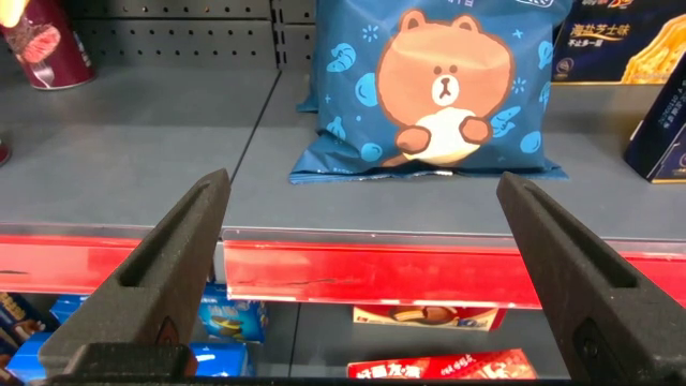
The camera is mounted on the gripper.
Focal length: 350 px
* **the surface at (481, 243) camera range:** 23.1 cm
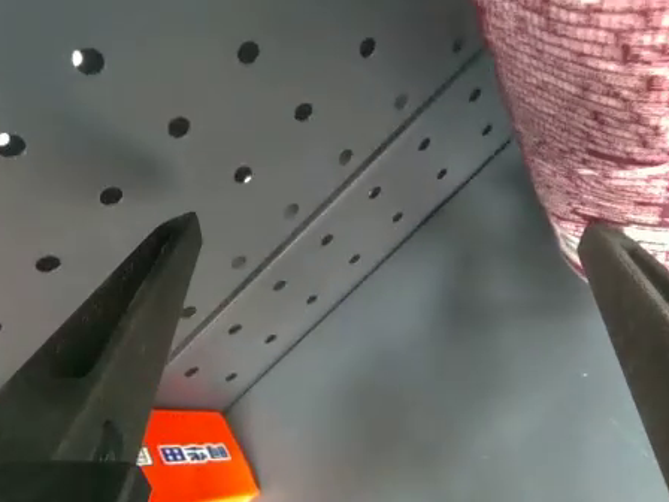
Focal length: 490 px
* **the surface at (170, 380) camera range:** 18.2 cm
